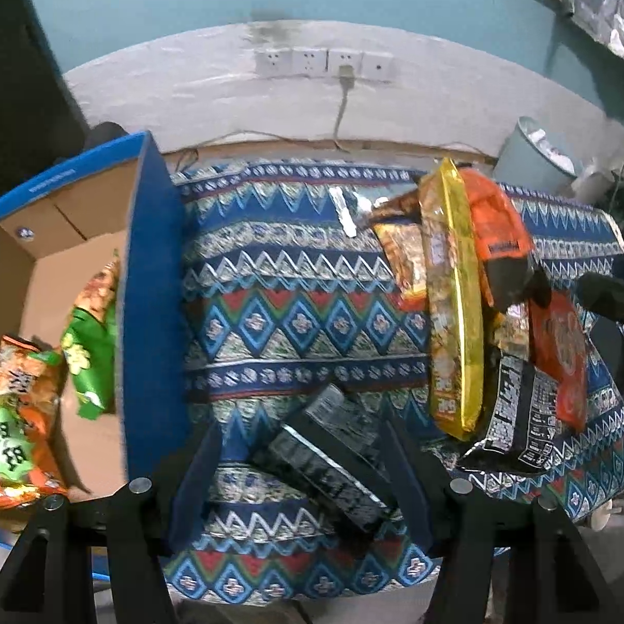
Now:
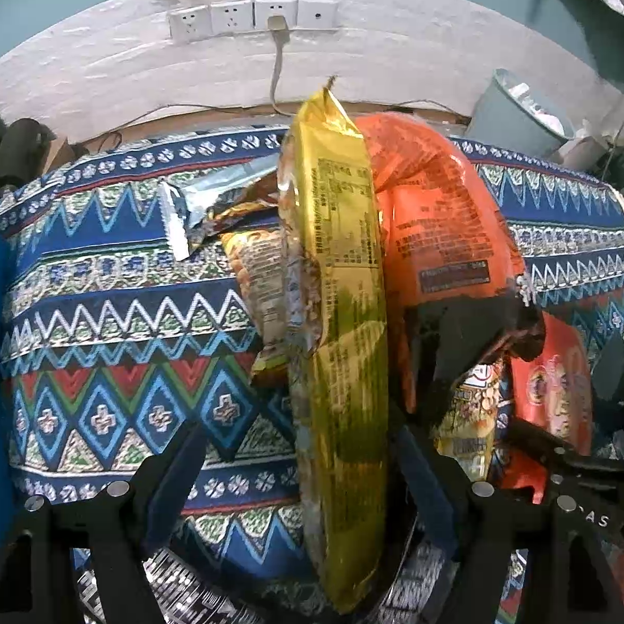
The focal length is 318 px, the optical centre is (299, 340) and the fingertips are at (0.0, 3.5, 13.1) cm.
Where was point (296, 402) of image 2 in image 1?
[435, 304]
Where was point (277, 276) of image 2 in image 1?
[418, 245]
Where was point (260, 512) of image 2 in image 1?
[401, 391]
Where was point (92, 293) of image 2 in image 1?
[291, 246]
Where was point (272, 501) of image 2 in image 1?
[408, 383]
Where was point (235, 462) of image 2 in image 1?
[386, 356]
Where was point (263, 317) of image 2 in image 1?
[412, 265]
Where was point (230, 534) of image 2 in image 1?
[383, 406]
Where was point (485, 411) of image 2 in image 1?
[522, 330]
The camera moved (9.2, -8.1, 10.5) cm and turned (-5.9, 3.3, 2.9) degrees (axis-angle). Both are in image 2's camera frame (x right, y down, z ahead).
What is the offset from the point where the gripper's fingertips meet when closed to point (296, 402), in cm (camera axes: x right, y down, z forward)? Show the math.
Match in image 1: (435, 304)
Lens distortion: small
With the camera's turn undone = (435, 304) rotated by (5.9, -3.3, -2.9) degrees = (413, 265)
Disparity in y = 265 - 402 = -137 px
Pixels from centre = 265 - 340 = -75 px
Depth = (focal length · move down - pixels from centre · move ahead) / disparity = (318 · (-8.1) - (-75) · 10.5) / (-137) = (-2575.8 - (-787.5)) / (-137) = -1788.3 / (-137) = 13.1 cm
Right of the camera = (x - centre x) · depth / focal length = (296 - 299) · 13.1 / 318 = -0.1 cm
Down from the camera = (y - centre y) · depth / focal length = (402 - 340) · 13.1 / 318 = 2.6 cm
From the fingertips = (right, down, depth) - fingertips = (-0.1, 2.6, 13.1) - (0.0, 3.5, 13.1) = (-0.1, -0.9, 0.0) cm
If I closed now, would that point be between the fingertips? yes
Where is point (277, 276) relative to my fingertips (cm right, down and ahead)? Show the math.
Match in image 1: (418, 245)
Lens distortion: too large to triangulate
Estimated depth ≈ 14.0 cm
Right of the camera = (x - centre x) · depth / focal length = (277 - 299) · 14.0 / 318 = -1.0 cm
Down from the camera = (y - centre y) · depth / focal length = (276 - 340) · 14.0 / 318 = -2.8 cm
From the fingertips = (right, down, depth) - fingertips = (-1.0, -2.8, 14.0) - (0.0, 3.5, 13.1) = (-1.0, -6.3, 0.9) cm
If I closed now, would that point be between the fingertips? no
